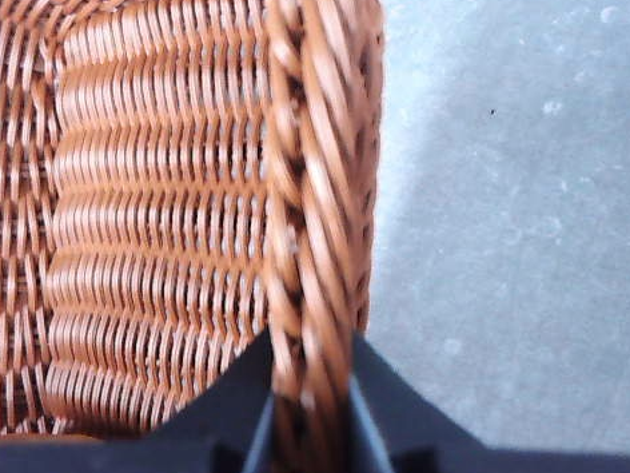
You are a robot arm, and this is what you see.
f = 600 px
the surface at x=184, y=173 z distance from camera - 20.3 centimeters
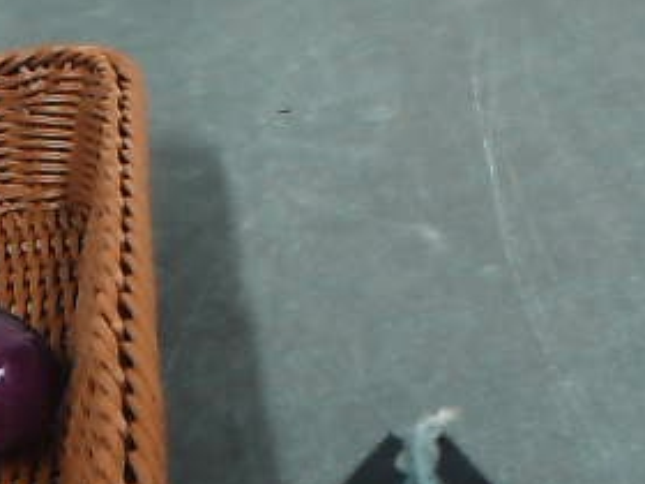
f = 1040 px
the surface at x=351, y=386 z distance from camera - 32.6 centimeters
